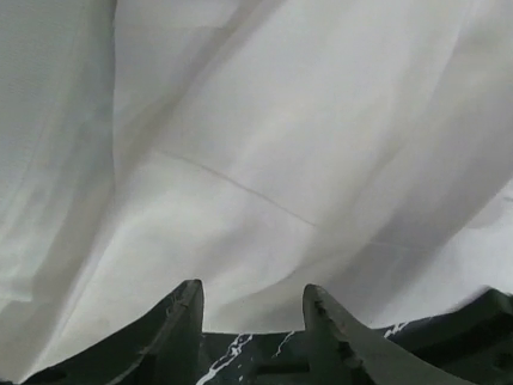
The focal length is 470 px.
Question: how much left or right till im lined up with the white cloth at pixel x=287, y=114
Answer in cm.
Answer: It comes to 1.3 centimeters to the right.

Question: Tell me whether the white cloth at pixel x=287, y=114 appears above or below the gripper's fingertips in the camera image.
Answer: The white cloth at pixel x=287, y=114 appears above the gripper's fingertips in the camera image.

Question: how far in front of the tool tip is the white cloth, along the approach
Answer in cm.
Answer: 6.9 centimeters ahead.

